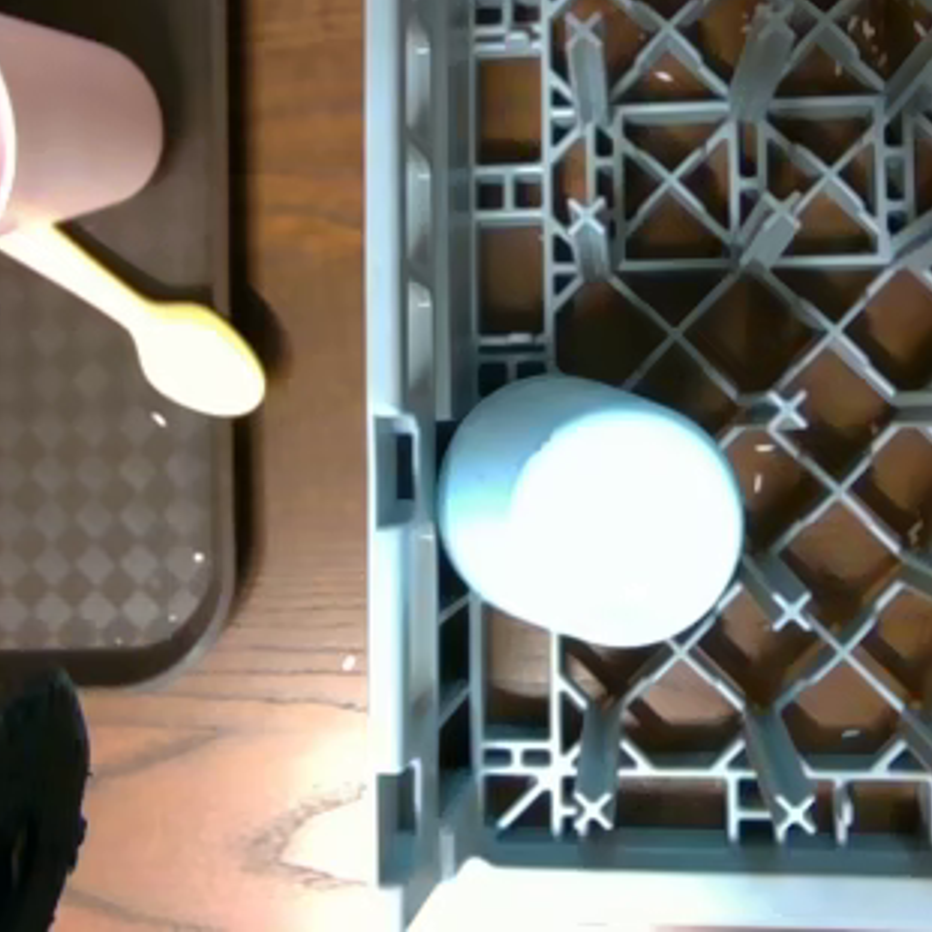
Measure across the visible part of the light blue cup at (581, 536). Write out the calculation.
True size ≈ 5.8 cm
Opposite edges: (551, 629), (629, 395)
Apparent size = √((629 - 551)² + (629 - 395)²) = 247 px
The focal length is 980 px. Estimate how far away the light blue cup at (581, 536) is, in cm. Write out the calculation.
Distance = focal length × true size / apparent size = 980 × 5.8 / 247 = 23.0 cm
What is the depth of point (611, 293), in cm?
34.5
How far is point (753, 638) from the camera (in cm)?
34.5
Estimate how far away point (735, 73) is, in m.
0.339
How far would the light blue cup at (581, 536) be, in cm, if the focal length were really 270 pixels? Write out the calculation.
Distance = focal length × true size / apparent size = 270 × 5.8 / 247 = 6.3 cm
